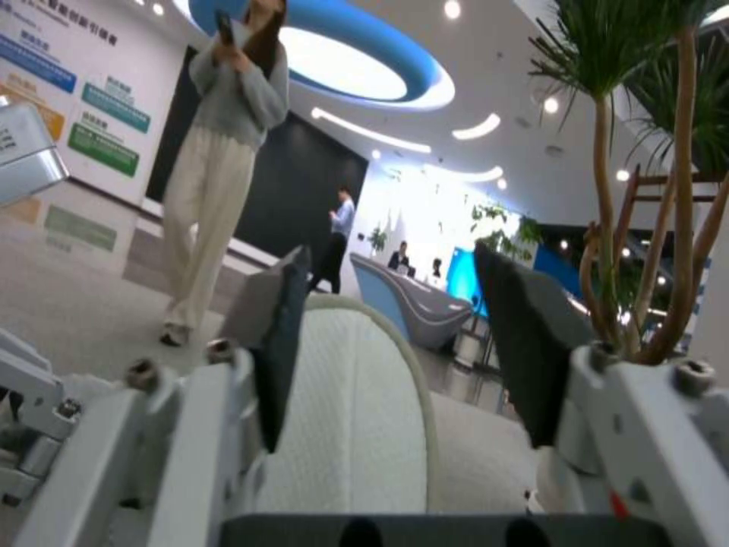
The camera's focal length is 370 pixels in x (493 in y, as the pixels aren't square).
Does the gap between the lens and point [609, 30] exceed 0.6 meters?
yes
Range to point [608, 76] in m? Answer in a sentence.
Point [608, 76] has a depth from the camera of 1.71 meters.
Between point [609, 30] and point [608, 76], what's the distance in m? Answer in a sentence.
A straight line from point [609, 30] to point [608, 76] would be 0.16 meters long.
